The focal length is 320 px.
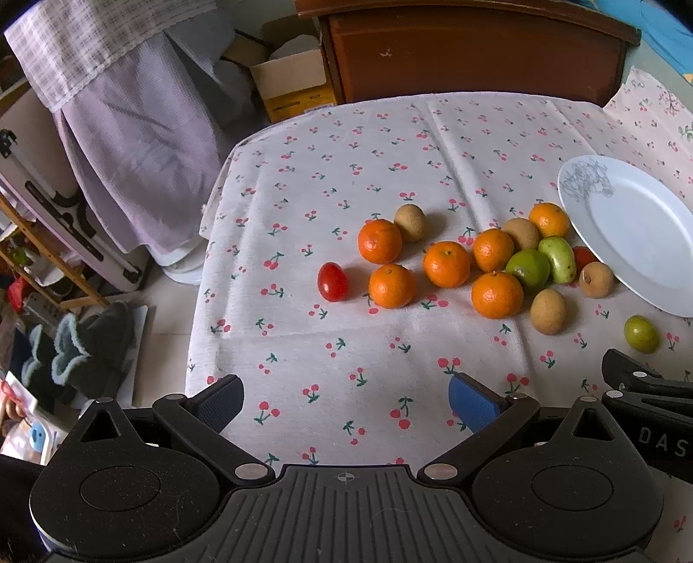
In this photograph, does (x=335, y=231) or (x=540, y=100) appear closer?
(x=335, y=231)

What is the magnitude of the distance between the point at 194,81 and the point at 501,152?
1.515 feet

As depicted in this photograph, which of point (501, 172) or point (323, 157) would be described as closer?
point (501, 172)

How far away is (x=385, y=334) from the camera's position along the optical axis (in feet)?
0.681

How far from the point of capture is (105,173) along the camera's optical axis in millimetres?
414

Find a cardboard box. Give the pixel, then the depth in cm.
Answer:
(285, 78), 45.2 cm

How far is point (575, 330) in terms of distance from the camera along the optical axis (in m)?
0.182

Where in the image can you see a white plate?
(627, 229)

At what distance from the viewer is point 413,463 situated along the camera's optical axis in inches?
6.37

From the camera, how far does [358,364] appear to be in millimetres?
201

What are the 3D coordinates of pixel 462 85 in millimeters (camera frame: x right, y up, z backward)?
(159, 295, -355)

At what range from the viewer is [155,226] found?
515 millimetres

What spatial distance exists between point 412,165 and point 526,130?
0.544 ft

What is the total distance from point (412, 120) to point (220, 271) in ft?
0.917

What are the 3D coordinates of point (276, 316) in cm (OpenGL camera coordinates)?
(-5.1, -1.2, -22.9)

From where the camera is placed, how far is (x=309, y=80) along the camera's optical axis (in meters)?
0.460

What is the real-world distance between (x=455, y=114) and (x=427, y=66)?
8.3 cm

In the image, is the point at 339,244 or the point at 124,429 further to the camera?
the point at 339,244

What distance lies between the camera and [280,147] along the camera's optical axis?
35.5 cm
